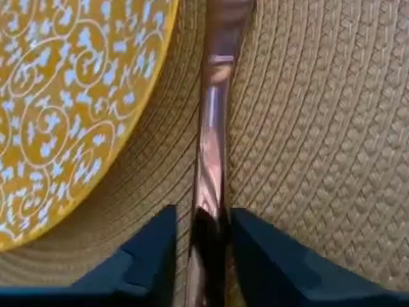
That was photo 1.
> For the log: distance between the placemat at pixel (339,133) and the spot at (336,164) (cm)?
1.0 centimeters
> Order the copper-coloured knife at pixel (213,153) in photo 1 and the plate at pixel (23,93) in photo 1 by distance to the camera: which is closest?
the copper-coloured knife
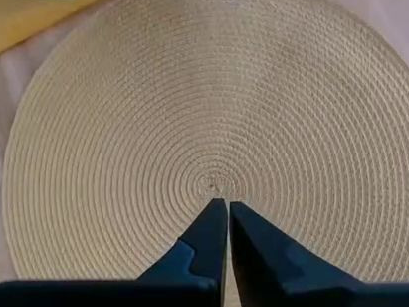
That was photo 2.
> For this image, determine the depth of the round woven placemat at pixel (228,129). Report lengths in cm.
27.1 centimeters
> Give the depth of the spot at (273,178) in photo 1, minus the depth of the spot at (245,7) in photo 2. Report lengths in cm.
-17.3 centimeters
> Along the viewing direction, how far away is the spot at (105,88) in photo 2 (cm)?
28.3 centimeters
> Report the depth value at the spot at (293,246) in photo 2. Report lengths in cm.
7.1 centimeters
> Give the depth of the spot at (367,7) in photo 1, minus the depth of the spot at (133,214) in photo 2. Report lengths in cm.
-16.8 centimeters
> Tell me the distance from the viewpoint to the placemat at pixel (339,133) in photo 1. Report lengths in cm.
10.3 centimeters
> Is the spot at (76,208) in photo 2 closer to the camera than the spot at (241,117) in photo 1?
no
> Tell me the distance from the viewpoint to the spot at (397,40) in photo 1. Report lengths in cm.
10.0 centimeters
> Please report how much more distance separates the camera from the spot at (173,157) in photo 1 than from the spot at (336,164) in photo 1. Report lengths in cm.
2.2 centimeters
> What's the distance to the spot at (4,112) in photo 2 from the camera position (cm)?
29.1 centimeters
